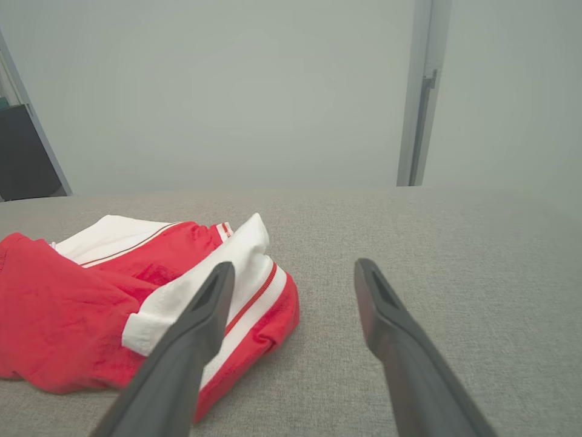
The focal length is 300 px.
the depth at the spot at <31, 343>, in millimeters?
Approximately 210mm.
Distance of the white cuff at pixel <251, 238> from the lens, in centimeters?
About 19.7cm.
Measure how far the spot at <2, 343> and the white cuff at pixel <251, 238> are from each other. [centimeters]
The distance is about 21.2cm.
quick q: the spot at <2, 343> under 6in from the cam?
No.
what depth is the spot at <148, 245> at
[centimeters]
The camera is 32.4cm from the spot at <148, 245>.
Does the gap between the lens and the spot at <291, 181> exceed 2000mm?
No.
